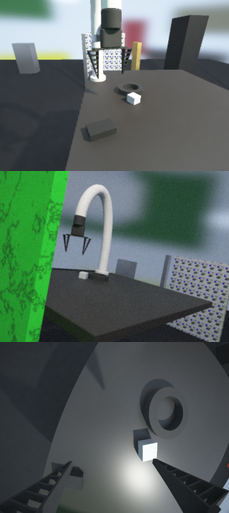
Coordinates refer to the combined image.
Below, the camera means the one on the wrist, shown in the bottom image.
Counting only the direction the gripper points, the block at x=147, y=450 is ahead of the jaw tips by 0.08 m.
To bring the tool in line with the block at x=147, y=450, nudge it right.
